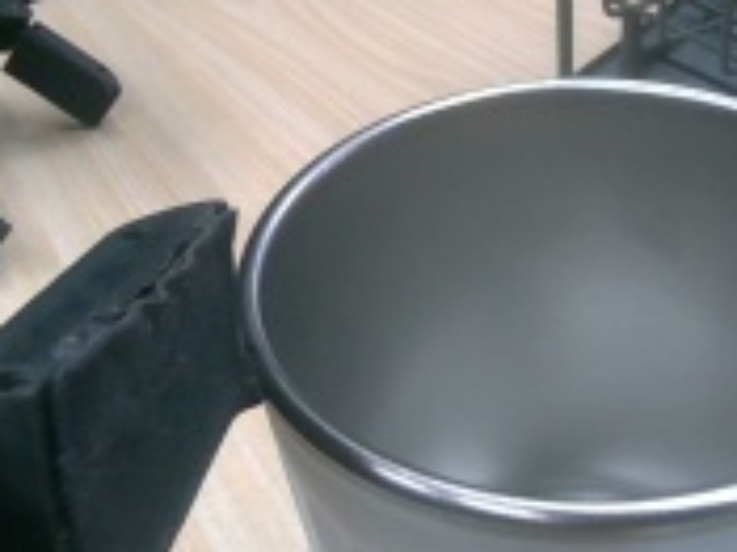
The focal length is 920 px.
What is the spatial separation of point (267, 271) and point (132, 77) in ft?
1.07

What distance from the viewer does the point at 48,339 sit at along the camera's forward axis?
71 millimetres

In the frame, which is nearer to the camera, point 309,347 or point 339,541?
point 339,541

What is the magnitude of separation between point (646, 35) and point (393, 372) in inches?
8.15

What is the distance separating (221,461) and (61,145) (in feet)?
0.60

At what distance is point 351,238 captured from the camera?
142 mm

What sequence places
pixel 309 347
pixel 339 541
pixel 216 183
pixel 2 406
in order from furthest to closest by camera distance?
1. pixel 216 183
2. pixel 309 347
3. pixel 339 541
4. pixel 2 406

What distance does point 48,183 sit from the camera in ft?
1.13

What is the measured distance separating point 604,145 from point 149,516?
0.10 metres

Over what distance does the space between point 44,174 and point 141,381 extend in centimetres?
29.4

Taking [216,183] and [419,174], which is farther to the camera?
[216,183]

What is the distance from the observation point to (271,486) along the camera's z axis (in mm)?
223

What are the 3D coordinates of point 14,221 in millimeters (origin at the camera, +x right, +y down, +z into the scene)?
(-117, -20, 328)

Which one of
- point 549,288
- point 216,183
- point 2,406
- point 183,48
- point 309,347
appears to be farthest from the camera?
point 183,48

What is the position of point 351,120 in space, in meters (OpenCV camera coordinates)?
(-0.006, -0.060, 0.355)

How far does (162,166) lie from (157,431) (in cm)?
27.4

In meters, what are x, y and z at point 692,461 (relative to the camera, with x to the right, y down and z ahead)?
(0.057, 0.033, 0.159)

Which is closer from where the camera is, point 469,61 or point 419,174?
point 419,174

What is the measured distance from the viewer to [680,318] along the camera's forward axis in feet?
0.50

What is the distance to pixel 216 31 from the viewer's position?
435mm

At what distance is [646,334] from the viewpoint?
15.7 cm

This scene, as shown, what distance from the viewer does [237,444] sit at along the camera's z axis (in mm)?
234

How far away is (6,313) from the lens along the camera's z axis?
0.29 meters
